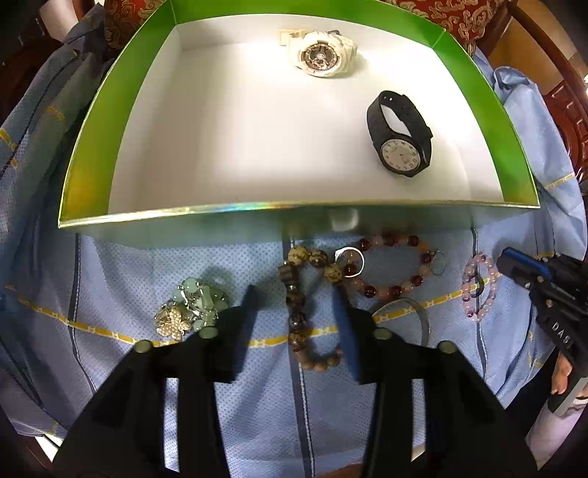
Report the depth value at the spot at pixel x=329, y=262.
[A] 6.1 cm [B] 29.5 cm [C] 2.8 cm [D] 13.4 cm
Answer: D
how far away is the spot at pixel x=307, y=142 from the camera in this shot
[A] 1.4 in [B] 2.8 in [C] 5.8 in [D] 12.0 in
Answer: C
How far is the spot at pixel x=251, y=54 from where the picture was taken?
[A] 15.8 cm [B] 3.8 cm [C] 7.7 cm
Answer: A
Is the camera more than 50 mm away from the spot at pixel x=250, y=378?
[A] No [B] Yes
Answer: B
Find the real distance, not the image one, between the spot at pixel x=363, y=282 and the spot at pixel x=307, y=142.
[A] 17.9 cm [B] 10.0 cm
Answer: B
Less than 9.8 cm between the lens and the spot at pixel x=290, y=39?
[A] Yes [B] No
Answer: B
